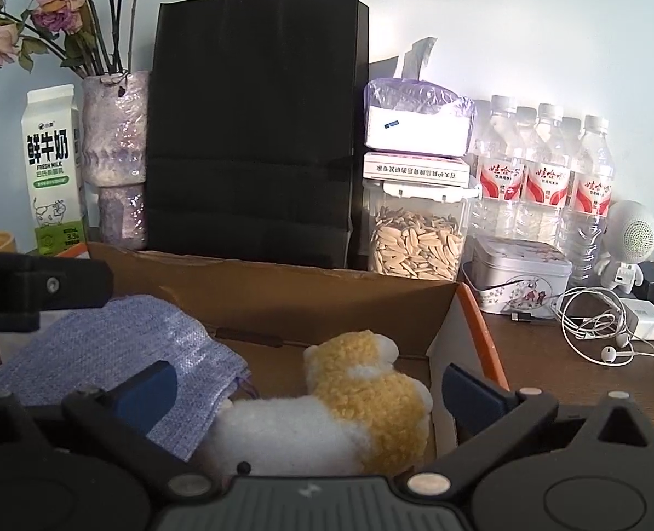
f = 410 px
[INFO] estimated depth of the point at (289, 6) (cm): 37
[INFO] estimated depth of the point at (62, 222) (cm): 46
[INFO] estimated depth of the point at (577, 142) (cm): 42
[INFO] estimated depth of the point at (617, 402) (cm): 7
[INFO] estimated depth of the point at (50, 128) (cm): 41
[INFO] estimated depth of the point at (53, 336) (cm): 17
